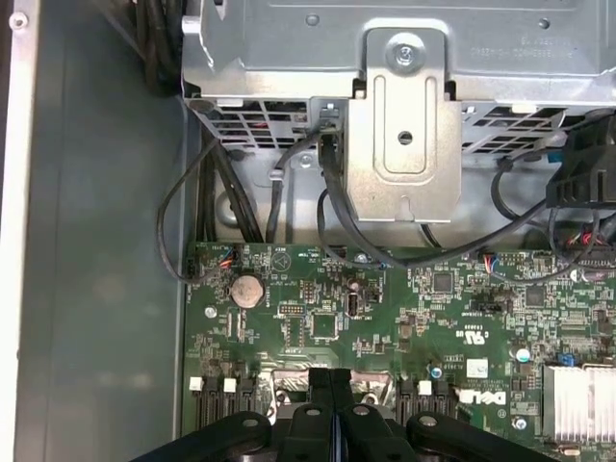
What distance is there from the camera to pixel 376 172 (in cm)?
16.2

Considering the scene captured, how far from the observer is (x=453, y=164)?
161 millimetres

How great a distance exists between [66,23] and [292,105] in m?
0.090

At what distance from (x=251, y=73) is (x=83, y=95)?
6.8cm

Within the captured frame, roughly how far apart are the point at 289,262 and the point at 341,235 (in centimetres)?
4.0

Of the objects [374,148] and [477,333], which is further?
[477,333]

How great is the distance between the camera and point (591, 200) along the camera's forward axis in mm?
167

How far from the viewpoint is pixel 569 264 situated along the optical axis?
22.7 cm

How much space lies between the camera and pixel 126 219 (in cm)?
16.8

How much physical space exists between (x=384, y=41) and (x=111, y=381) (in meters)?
0.184

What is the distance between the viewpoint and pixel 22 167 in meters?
0.096

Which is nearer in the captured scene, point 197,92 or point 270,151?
point 197,92

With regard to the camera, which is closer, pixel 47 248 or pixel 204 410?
pixel 47 248

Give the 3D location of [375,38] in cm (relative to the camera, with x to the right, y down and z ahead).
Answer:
(3.0, -8.5, 16.4)

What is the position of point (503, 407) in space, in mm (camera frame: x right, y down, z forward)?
(124, 108, 236)

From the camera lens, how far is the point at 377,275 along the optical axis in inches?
9.50

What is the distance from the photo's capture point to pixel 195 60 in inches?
6.57

